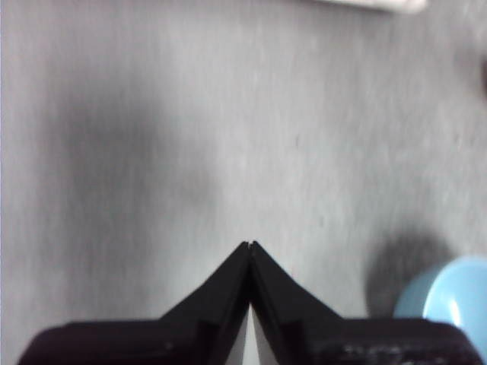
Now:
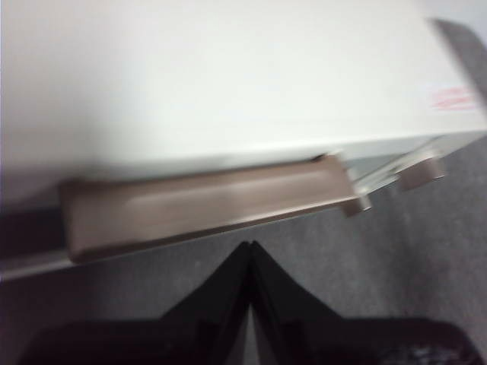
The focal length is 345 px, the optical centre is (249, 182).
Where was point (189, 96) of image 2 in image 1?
out of view
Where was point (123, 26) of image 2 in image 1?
out of view
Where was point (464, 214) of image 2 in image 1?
out of view
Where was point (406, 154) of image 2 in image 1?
out of view
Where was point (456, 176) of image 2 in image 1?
out of view
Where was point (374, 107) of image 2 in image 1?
out of view
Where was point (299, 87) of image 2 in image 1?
out of view
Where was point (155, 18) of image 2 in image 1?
out of view
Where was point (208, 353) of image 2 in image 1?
on the gripper
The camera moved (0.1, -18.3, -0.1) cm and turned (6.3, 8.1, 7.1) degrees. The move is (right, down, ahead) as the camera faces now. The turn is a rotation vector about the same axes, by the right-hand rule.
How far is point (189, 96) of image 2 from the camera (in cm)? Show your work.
In image 1: out of view, so can't triangulate
Estimated depth: about 14.9 cm
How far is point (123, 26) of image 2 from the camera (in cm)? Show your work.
In image 1: out of view, so can't triangulate
Estimated depth: about 15.3 cm
